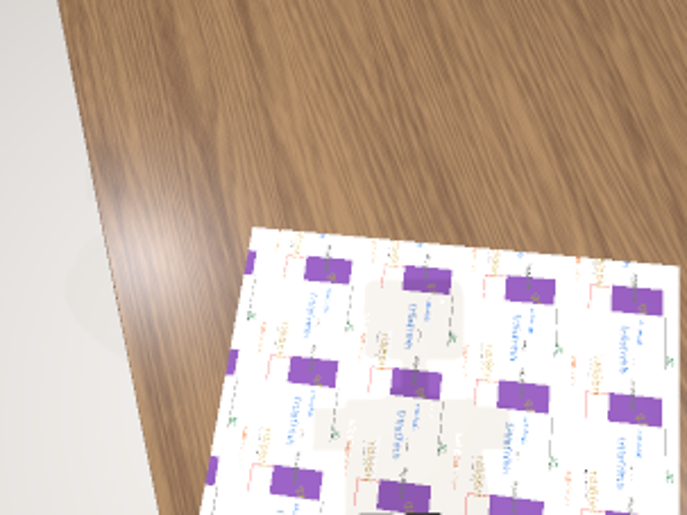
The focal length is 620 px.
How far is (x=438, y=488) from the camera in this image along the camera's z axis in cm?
39.6

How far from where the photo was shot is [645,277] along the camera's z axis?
400mm

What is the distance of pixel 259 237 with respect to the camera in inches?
17.94

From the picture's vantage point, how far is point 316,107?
1.548ft

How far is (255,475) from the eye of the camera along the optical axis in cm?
41.9

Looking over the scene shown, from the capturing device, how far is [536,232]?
42.0 centimetres

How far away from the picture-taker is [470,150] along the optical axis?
0.442m

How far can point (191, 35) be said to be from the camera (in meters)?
0.506

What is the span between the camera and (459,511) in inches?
15.38

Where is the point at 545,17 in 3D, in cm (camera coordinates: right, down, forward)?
(15.5, -18.4, 45.5)
